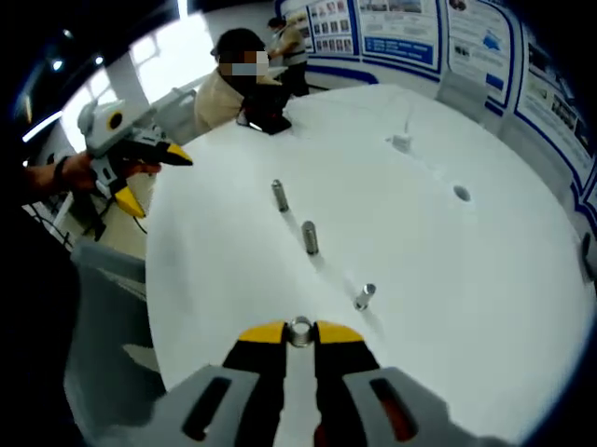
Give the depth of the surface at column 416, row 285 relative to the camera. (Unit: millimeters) 208 millimeters
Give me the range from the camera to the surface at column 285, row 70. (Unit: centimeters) 166.0 centimeters
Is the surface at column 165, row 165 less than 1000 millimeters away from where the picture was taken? yes
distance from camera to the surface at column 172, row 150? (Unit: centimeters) 21.9 centimeters
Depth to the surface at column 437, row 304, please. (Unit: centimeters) 18.7 centimeters
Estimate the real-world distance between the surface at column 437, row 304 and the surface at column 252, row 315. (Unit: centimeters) 23.1 centimeters
